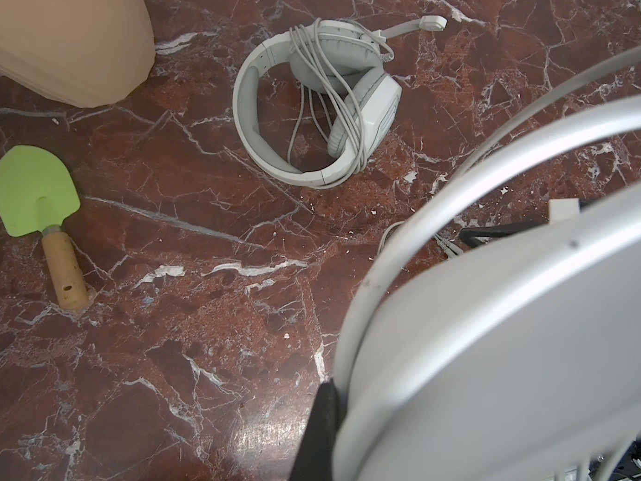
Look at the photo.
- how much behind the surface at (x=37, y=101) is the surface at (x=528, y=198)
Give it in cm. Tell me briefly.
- Around 7.5 cm deeper.
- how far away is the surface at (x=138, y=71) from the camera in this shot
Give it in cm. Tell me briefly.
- The camera is 38.9 cm from the surface at (x=138, y=71).
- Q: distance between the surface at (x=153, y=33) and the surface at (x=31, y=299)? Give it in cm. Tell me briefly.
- I'd say 33.4 cm.
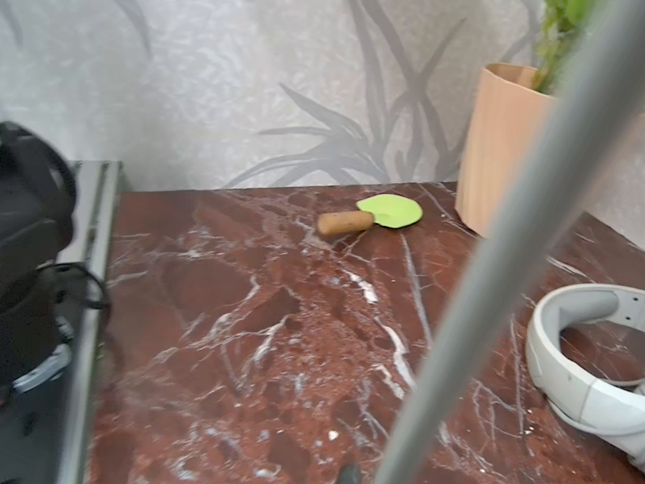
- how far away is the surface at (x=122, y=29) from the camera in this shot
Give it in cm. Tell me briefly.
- The camera is 48.5 cm from the surface at (x=122, y=29).
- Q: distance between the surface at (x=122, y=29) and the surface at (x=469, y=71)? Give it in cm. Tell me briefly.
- I'd say 50.6 cm.
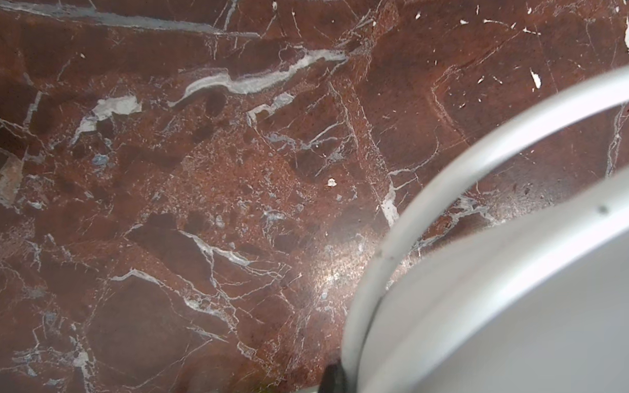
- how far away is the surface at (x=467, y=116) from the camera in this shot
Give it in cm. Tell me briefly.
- The camera is 24.2 cm from the surface at (x=467, y=116).
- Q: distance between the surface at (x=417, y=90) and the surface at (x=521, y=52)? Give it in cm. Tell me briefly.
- I'd say 8.0 cm.
